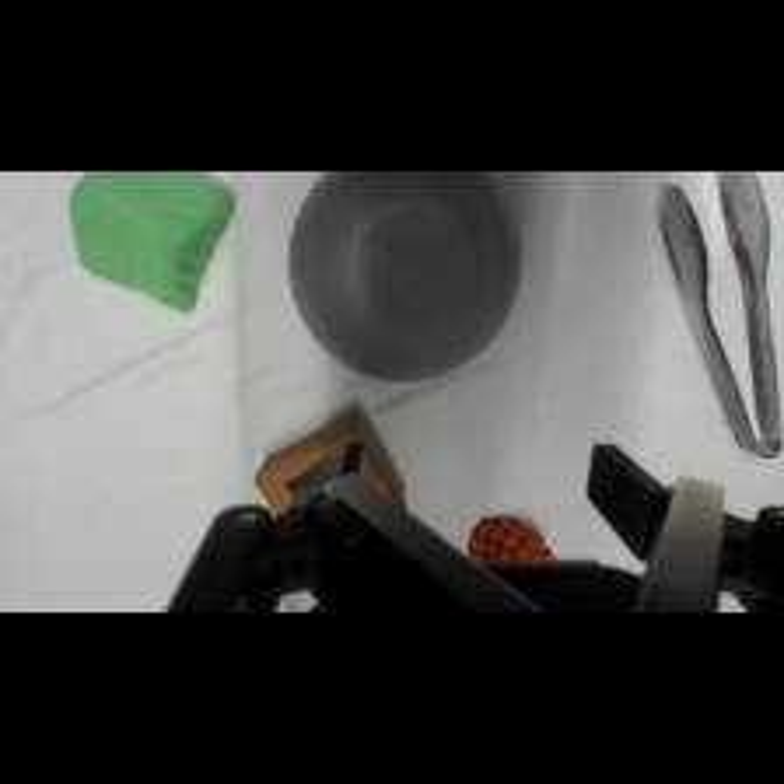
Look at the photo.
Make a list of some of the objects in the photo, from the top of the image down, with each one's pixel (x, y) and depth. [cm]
1. metal tongs: [747, 218]; 29.9 cm
2. green cloth: [152, 232]; 27.4 cm
3. gray bowl: [397, 274]; 26.4 cm
4. brown wooden block: [292, 463]; 32.9 cm

